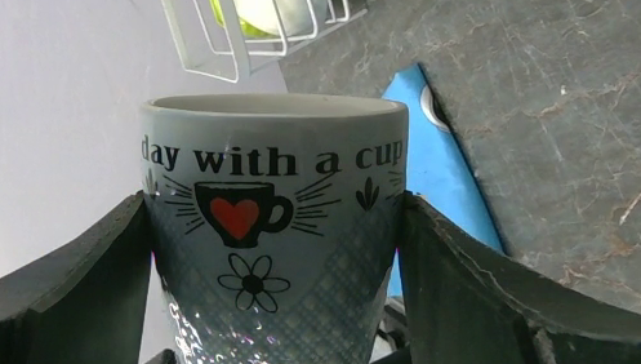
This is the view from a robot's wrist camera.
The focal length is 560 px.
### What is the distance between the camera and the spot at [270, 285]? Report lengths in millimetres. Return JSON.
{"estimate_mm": 123}

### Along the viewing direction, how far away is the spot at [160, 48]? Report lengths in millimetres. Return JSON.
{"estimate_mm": 718}

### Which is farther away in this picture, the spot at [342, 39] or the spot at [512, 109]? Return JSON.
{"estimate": "spot at [342, 39]"}

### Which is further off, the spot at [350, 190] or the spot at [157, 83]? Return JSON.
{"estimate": "spot at [157, 83]"}

